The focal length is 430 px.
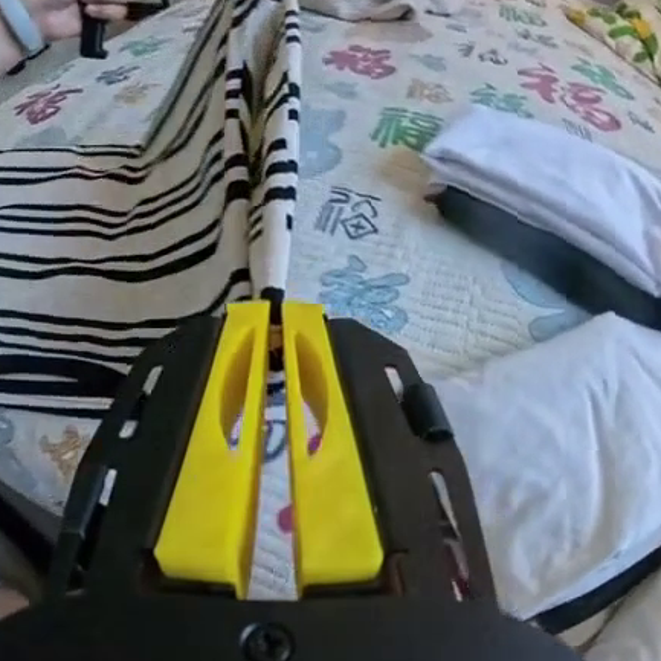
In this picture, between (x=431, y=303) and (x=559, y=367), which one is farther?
(x=431, y=303)

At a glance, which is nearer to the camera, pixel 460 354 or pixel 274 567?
pixel 274 567

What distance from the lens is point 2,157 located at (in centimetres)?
42.4

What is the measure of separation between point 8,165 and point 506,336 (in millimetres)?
603

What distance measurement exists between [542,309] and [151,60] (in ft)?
2.384

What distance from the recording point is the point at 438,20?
0.824 meters

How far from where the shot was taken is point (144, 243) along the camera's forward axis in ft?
1.230

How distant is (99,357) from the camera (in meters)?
0.321

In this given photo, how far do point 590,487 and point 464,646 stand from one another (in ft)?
0.892

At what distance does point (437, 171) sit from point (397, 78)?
0.299 m

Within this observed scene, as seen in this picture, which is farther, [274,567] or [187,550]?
[274,567]

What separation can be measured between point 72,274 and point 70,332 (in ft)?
0.217

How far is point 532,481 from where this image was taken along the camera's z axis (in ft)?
0.855

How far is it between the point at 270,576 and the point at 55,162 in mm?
507

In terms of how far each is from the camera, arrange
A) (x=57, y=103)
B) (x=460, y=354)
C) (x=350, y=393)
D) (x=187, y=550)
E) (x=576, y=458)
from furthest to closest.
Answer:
(x=57, y=103) > (x=460, y=354) > (x=576, y=458) > (x=350, y=393) > (x=187, y=550)

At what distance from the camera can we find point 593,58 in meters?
0.838

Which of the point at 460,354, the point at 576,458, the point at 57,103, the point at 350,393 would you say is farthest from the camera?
the point at 57,103

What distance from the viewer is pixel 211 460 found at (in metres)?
0.074

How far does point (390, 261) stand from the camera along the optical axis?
0.412 meters

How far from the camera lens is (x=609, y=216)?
1.268 feet

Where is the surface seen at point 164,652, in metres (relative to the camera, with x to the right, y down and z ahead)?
(-0.019, 0.041, 0.042)

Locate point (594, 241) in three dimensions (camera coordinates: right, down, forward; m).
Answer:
(0.264, -0.084, 0.384)

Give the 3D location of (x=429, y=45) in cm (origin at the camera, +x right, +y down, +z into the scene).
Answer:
(20.8, -54.4, 72.0)
